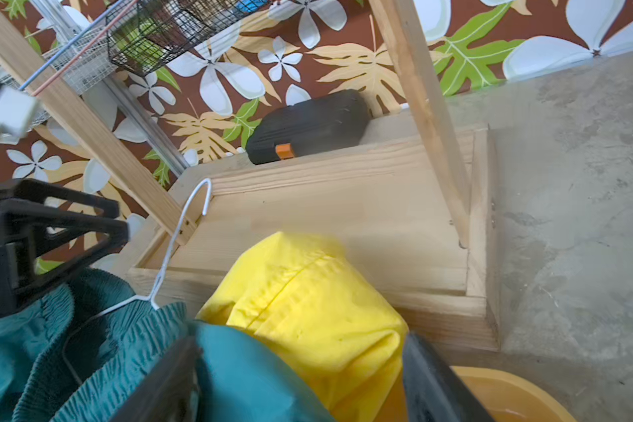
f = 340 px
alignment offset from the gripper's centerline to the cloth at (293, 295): left 0.3 cm / down 9.4 cm
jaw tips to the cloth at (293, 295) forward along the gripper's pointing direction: 10.8 cm
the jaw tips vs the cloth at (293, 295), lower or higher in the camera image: lower
